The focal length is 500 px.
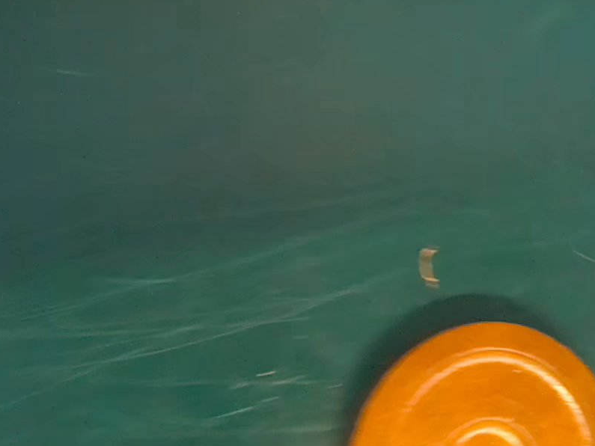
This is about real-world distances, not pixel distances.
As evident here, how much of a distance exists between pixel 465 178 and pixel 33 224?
0.154m

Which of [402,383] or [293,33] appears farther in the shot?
[293,33]

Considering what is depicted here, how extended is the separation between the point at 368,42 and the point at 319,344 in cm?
10.9

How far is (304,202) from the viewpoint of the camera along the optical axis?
18.9 cm

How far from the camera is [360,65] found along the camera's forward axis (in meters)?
0.196

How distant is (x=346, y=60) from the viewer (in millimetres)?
196

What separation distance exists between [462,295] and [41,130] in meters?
0.159

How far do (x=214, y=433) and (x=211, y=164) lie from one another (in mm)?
88

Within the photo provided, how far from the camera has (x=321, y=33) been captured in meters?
0.196

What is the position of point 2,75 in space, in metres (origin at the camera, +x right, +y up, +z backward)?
(-0.095, 0.045, -0.191)

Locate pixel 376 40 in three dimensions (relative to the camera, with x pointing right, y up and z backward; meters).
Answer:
(0.032, 0.065, -0.197)

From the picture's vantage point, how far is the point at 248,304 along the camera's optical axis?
7.27 inches

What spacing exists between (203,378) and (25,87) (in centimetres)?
11.0

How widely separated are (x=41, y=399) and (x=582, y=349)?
0.653ft

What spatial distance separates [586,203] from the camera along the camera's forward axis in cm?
19.3

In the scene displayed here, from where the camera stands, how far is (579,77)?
0.651 feet

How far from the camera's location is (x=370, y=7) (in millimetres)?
198

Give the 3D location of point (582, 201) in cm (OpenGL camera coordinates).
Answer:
(11.9, 0.8, -19.3)

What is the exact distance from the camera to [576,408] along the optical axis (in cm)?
17.5
